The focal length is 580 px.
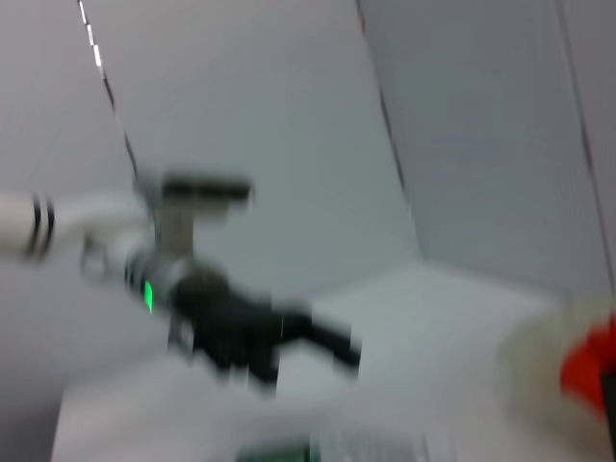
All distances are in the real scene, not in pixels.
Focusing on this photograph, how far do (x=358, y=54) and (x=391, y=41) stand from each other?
0.09 meters

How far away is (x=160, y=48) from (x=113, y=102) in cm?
10.4

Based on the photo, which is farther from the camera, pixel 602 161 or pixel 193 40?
pixel 193 40

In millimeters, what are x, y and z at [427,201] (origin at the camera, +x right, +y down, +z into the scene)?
(178, -48, 917)

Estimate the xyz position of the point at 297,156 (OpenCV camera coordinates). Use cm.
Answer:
(-2.6, -12.1, 92.5)

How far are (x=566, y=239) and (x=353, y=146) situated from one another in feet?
1.29

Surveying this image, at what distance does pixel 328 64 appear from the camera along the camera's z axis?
923 millimetres

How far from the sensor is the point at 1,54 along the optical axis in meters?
0.79

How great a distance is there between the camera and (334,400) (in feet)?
2.05

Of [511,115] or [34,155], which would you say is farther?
[34,155]

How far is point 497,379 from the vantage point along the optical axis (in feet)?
1.91

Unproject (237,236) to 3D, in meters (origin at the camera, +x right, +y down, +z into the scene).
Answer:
(-0.121, 0.006, 0.912)

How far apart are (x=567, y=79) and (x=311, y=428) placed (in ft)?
1.39

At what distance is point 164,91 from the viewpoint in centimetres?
85.6

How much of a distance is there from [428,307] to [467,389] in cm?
27.7

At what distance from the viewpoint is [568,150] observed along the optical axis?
60.9cm

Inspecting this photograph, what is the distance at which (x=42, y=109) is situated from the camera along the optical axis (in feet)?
2.66

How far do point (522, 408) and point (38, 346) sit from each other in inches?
26.94

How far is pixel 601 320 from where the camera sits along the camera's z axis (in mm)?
532

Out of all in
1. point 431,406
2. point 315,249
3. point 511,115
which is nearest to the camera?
point 431,406

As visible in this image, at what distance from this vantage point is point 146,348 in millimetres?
893

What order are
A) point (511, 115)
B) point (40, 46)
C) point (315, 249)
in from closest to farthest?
point (511, 115), point (40, 46), point (315, 249)
